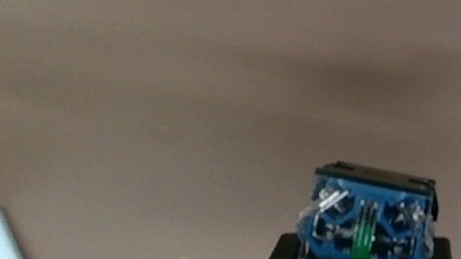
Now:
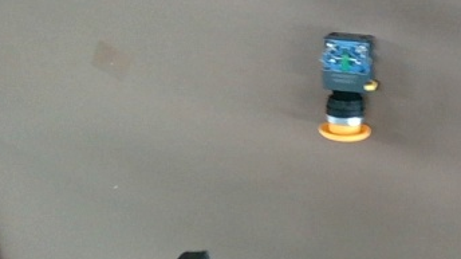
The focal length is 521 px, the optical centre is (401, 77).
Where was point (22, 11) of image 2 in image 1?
[43, 75]
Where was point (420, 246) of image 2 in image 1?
out of view
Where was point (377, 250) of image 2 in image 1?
out of view
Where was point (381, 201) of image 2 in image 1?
out of view
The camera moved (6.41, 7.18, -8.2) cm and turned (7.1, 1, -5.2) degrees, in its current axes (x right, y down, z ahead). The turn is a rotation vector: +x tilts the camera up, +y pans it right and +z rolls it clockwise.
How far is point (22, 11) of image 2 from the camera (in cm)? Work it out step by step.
In image 1: (43, 75)
Lens distortion: too large to triangulate
Depth ≈ 41.5 cm
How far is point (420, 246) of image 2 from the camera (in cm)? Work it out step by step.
In image 1: out of view, so can't triangulate
Depth ≈ 44.7 cm
